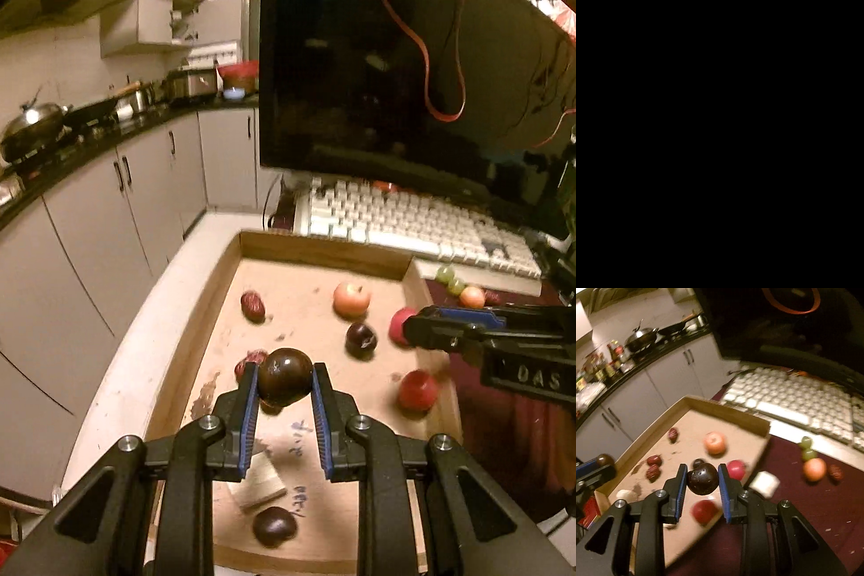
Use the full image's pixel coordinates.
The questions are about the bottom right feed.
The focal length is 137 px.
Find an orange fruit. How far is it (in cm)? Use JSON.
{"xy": [814, 469], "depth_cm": 13.2}
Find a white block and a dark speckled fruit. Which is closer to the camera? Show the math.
White block: pixel (763, 482), depth ≈ 15.1 cm
Dark speckled fruit: pixel (703, 481), depth ≈ 10.2 cm
Comparison: 10.2 < 15.1
Closer to the camera: dark speckled fruit
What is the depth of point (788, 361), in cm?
23.4
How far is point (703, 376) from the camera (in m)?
1.212
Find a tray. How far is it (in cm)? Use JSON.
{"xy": [725, 412], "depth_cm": 25.2}
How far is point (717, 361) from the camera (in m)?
1.254
